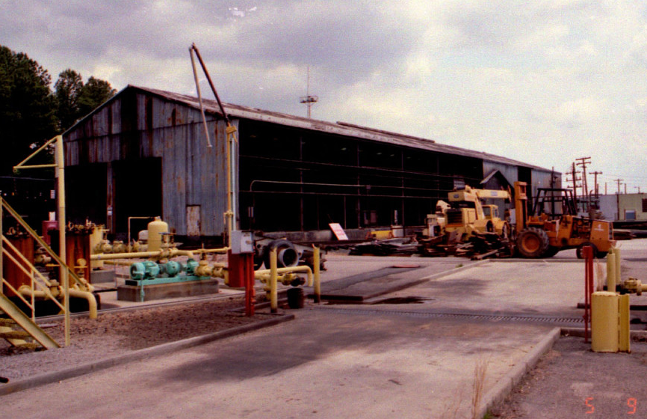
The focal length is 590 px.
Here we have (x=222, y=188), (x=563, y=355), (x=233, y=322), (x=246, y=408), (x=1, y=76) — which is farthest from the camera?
(x=1, y=76)

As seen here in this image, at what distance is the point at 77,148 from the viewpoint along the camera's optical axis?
39192 mm

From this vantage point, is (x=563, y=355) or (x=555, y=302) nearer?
(x=563, y=355)

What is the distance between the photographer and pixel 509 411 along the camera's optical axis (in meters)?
5.36

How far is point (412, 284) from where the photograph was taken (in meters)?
15.9

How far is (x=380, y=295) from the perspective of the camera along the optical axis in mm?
14160

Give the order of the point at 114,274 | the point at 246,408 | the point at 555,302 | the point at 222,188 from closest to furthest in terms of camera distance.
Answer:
the point at 246,408
the point at 555,302
the point at 114,274
the point at 222,188

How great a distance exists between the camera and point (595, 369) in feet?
22.2

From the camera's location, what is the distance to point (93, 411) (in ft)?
18.3

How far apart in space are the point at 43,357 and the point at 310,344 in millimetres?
3454

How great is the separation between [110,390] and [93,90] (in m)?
78.9

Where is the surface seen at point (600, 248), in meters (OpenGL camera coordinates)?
(10.95, -1.52, -23.30)

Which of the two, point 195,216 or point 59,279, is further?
point 195,216

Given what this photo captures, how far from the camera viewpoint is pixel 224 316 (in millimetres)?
10602

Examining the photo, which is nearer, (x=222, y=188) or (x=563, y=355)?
(x=563, y=355)

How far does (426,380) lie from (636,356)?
2.98 meters

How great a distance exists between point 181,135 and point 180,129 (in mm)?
424

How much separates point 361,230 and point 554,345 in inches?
1315

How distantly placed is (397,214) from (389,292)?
31771 millimetres

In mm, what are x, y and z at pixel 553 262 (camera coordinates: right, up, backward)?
(8323, -1929, -21303)

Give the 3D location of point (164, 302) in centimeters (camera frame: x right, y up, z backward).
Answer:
(-335, -196, -1261)

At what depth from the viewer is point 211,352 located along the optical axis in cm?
804

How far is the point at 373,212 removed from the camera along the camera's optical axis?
4461cm
